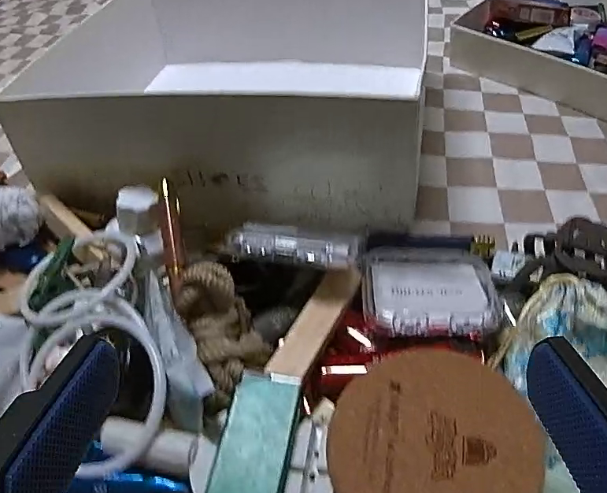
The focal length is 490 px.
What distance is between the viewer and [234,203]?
0.31 m

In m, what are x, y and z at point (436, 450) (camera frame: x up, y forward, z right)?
(-0.084, 0.181, 0.053)

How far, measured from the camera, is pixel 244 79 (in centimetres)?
48.8

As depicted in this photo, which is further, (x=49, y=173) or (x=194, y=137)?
(x=49, y=173)

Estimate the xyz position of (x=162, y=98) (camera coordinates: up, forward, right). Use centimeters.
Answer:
(8.3, 26.1, -8.1)

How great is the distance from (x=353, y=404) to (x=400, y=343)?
0.06 metres

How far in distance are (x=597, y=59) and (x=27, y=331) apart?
0.60m

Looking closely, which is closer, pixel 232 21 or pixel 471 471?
pixel 471 471

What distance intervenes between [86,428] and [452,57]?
503 mm

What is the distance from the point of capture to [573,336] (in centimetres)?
21.2

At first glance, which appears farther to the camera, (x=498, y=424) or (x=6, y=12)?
(x=6, y=12)

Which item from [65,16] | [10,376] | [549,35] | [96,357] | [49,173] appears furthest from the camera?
[65,16]

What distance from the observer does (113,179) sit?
31.8 cm

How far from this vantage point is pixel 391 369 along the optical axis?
206 millimetres

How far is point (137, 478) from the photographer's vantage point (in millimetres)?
194

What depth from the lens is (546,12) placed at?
477 mm

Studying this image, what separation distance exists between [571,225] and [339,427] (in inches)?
7.06

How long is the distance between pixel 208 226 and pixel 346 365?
14.6 centimetres

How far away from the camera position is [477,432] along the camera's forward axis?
0.19 meters

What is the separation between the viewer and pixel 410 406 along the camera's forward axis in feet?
0.64

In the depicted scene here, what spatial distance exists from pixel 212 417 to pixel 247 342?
4.3 centimetres

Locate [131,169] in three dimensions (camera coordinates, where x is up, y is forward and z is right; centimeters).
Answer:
(4.9, 30.7, -11.5)

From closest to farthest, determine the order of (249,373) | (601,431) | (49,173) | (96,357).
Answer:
(601,431)
(96,357)
(249,373)
(49,173)
